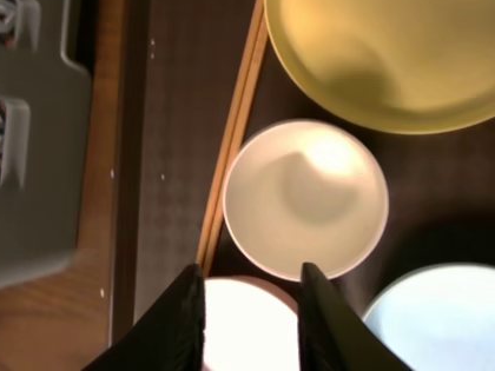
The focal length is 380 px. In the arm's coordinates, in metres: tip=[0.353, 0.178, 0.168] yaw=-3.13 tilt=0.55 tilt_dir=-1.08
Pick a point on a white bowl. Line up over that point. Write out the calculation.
White bowl: at (305, 193)
Where the gripper would land: (314, 223)
Offset right in the image ≈ -0.007 m
Offset up in the image ≈ 0.019 m
Image right, in the arm's axes = (cos(yaw), sin(yaw)) = (cos(-3.13), sin(-3.13)) = (-1.000, -0.012)
Image up, in the arm's axes = (-sin(yaw), cos(yaw)) = (0.012, -1.000)
Move = offset right × image right + offset up × image up = -0.007 × (-1.000, -0.012) + 0.019 × (0.012, -1.000) = (0.007, -0.019) m
Target = tip + move = (0.353, 0.178) + (0.007, -0.019) = (0.360, 0.159) m
Length of the move = √(0.007² + (-0.019)²) = 0.02025 m
Already lined up (within 0.02 m)? 0.02025 ≥ 0.02, so no
